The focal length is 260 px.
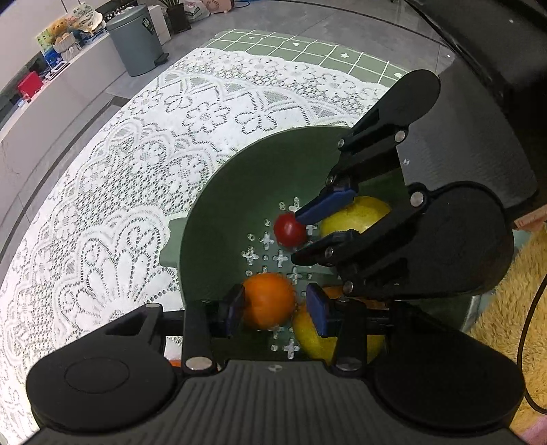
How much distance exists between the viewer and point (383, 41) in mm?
1141

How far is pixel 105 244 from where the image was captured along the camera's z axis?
0.810 feet

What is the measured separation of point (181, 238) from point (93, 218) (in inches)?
8.06

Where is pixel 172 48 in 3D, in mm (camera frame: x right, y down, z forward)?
(-645, -1139, 1227)

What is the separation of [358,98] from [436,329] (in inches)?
13.08

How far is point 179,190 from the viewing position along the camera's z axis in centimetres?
26.6

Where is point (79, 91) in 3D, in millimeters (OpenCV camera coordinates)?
(-1108, -777, 968)

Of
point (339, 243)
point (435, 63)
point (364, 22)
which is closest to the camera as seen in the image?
point (339, 243)

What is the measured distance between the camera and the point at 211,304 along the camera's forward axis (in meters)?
0.108

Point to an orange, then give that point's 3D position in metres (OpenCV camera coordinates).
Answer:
[268,300], at (-0.003, 0.042, 0.147)

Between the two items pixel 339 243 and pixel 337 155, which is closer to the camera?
pixel 339 243

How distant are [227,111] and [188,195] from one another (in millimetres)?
138

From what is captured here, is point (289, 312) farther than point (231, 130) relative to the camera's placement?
No

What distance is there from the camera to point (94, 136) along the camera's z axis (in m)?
0.329

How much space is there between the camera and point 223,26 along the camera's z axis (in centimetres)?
130.7

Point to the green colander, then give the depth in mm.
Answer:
[239, 185], 192 mm

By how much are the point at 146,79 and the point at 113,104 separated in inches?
8.89

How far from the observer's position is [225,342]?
145 mm

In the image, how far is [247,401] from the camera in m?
0.048

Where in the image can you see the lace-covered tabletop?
(120, 192)
